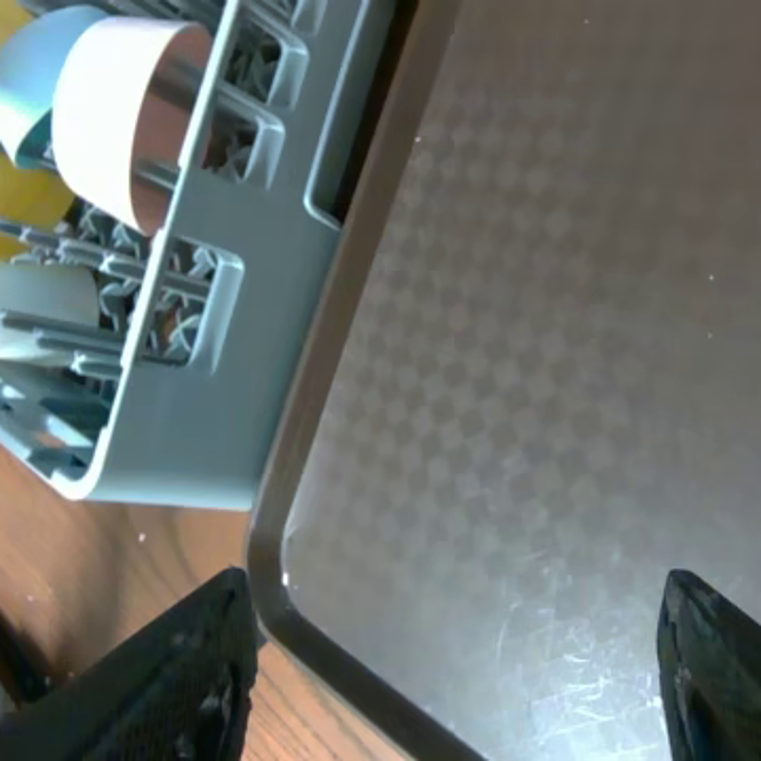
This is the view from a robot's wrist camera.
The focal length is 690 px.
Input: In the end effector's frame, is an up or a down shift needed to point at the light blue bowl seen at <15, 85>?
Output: up
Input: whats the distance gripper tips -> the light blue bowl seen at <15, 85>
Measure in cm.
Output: 44.5 cm
